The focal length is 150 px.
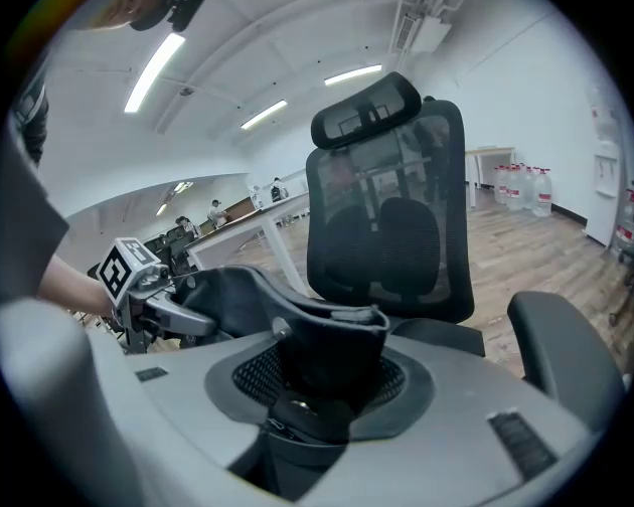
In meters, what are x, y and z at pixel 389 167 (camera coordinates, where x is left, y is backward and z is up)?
(-0.189, -0.334, 0.221)

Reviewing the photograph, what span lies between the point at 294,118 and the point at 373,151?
16.239ft

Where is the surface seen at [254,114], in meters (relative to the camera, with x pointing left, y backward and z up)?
(1.640, -2.848, 3.559)

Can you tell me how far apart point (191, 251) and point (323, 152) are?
3.764 feet

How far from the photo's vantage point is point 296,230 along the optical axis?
353.8 centimetres

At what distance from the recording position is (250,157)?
431.4cm

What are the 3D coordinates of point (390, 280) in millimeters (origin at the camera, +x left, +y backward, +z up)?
(-185, -356, -68)

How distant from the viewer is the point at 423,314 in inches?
12.41

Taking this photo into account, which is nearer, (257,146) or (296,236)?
(296,236)

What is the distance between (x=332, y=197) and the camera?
46.1cm

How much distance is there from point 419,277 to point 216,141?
5509mm

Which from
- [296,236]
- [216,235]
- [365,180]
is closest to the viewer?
[365,180]

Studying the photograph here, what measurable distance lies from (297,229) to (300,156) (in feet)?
8.10

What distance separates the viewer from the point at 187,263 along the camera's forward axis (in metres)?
2.05

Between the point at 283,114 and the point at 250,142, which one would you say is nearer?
the point at 283,114

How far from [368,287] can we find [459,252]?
239 mm

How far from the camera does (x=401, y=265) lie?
1.089ft

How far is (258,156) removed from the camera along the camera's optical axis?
4.27 m

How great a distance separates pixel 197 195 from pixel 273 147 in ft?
13.06

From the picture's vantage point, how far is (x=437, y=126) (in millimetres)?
232

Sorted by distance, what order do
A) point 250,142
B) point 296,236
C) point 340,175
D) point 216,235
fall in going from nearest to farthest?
point 340,175 → point 216,235 → point 296,236 → point 250,142

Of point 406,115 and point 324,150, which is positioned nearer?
point 406,115

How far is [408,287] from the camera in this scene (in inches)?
12.95
